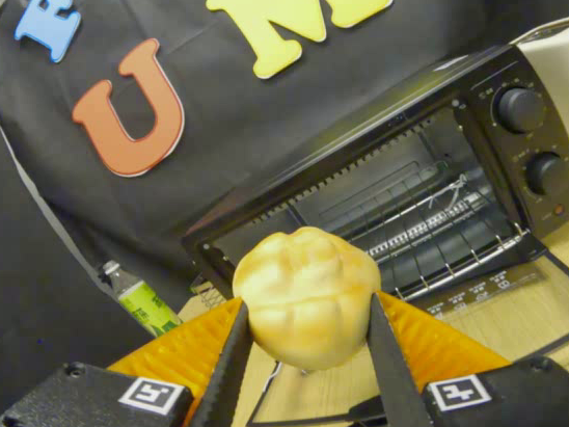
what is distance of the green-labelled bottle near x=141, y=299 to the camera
472 mm
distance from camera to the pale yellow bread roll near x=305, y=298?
129 mm
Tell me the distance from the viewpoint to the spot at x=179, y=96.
679 mm
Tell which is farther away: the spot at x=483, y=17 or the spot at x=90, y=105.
the spot at x=90, y=105
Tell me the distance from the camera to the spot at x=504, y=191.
220 mm
